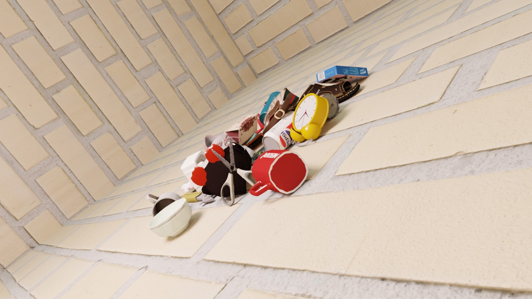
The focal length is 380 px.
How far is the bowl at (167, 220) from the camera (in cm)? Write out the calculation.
Edges: (151, 231), (188, 203)
Physical size across the line of sight ~ 11.8 cm
Apparent size = sqrt((188 - 151)**2 + (231 - 203)**2) = 46 px
Distance = focal length * physical size / apparent size = 380 * 11.8 / 46 = 97.5 cm
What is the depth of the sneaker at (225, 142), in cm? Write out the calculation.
Edges: (204, 144), (255, 151)
Physical size across the line of sight ~ 16.1 cm
Apparent size = sqrt((255 - 204)**2 + (151 - 144)**2) = 51 px
Distance = focal length * physical size / apparent size = 380 * 16.1 / 51 = 120.0 cm
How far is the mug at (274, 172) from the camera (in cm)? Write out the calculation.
Edges: (251, 172), (307, 172)
Physical size across the line of sight ~ 11.9 cm
Apparent size = 307 - 251 = 56 px
Distance = focal length * physical size / apparent size = 380 * 11.9 / 56 = 80.8 cm
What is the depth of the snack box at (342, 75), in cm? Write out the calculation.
Edges: (316, 75), (367, 71)
Physical size across the line of sight ~ 16.8 cm
Apparent size = sqrt((367 - 316)**2 + (75 - 71)**2) = 51 px
Distance = focal length * physical size / apparent size = 380 * 16.8 / 51 = 125.2 cm
